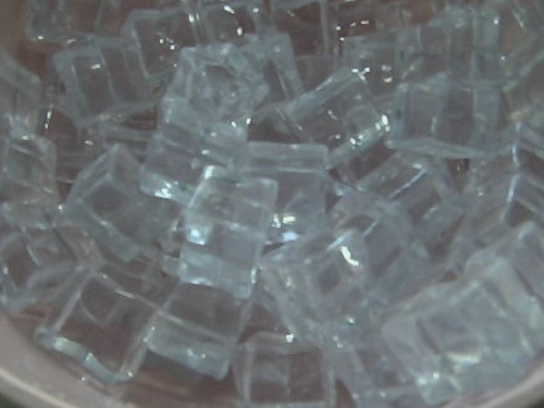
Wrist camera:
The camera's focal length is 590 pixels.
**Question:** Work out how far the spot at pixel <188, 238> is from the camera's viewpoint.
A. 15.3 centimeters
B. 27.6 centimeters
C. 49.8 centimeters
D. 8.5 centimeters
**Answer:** A

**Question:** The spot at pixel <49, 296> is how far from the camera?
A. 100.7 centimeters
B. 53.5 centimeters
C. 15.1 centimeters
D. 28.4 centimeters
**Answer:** C

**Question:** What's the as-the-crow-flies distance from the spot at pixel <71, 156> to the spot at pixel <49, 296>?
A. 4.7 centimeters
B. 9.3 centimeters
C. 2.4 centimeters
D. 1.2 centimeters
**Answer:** A

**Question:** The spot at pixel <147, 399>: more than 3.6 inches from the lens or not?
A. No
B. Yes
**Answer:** B

